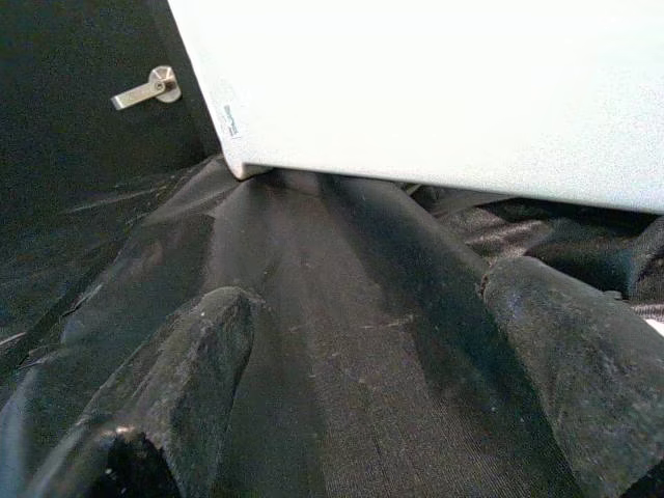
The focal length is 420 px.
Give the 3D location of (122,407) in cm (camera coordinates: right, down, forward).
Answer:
(-3.1, 2.3, 6.0)

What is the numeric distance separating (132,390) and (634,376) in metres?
0.074

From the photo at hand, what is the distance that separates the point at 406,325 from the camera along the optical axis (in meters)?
0.154

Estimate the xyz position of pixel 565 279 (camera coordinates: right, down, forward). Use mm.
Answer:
(46, 6, 85)

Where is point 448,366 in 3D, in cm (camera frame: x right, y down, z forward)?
(3.4, 3.6, 13.0)

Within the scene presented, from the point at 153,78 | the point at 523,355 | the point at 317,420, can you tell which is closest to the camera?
the point at 523,355

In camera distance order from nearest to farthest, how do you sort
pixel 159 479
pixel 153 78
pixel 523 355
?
pixel 159 479
pixel 523 355
pixel 153 78

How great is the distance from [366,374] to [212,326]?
2.83 inches

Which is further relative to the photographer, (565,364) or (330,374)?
(330,374)

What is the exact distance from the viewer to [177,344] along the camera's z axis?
71mm

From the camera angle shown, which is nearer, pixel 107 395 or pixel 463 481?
pixel 107 395

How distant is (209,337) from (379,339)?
0.277ft

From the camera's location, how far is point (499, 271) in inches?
3.90

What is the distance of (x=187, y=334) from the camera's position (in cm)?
7.4

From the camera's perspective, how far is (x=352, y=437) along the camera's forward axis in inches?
4.63

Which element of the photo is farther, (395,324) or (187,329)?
(395,324)

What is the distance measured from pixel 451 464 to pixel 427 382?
0.088ft

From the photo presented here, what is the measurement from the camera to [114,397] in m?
0.061

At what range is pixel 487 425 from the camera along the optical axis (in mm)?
106

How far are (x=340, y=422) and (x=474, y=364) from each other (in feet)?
0.140

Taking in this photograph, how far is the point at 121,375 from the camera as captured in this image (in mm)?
67

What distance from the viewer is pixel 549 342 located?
0.077 m
